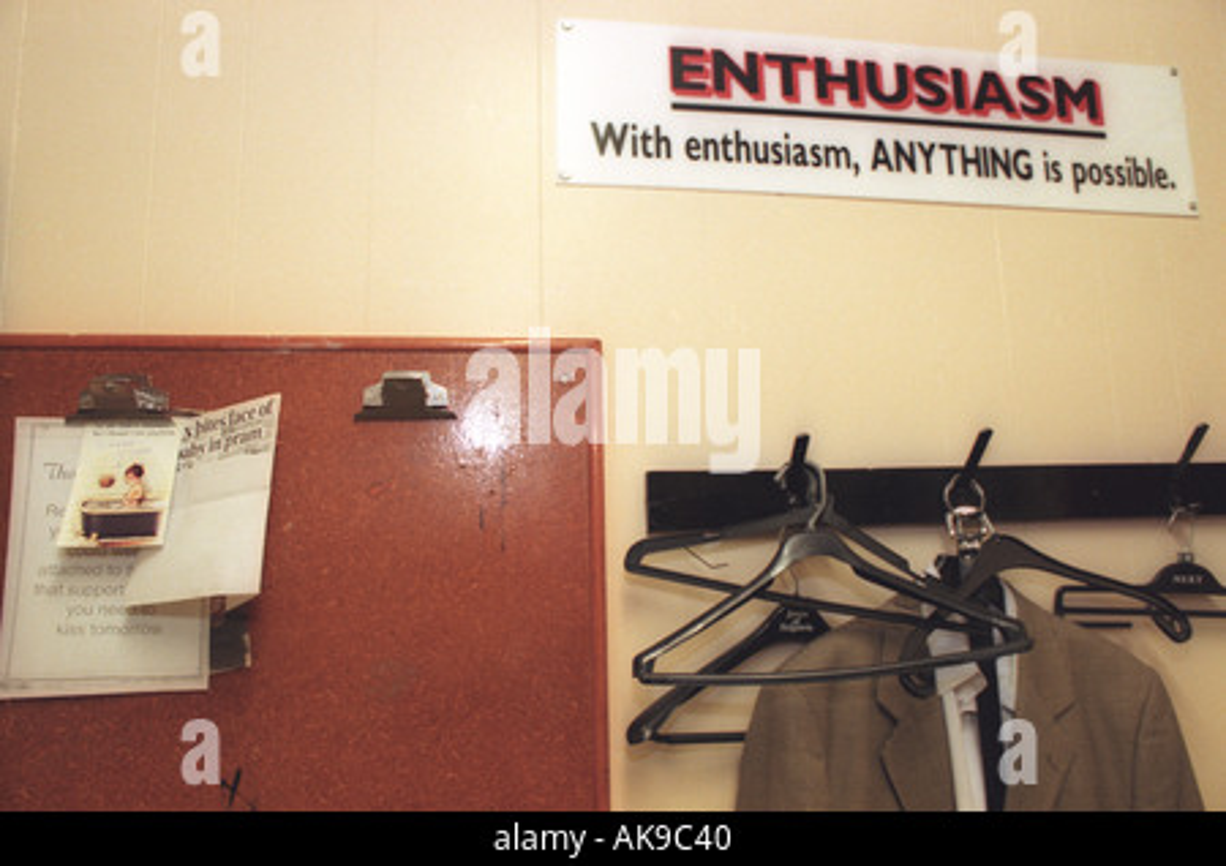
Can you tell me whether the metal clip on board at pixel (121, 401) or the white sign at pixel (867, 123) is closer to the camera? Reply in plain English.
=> Depth-wise, of the metal clip on board at pixel (121, 401) and the white sign at pixel (867, 123), the nearer is the metal clip on board.
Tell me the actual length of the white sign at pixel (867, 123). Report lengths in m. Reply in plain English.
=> At full length, the white sign at pixel (867, 123) measures close to 0.775 m.
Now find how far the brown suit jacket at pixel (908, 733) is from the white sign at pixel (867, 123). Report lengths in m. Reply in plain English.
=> In the real scene, the white sign at pixel (867, 123) and the brown suit jacket at pixel (908, 733) are separated by 0.716 m, point to point.
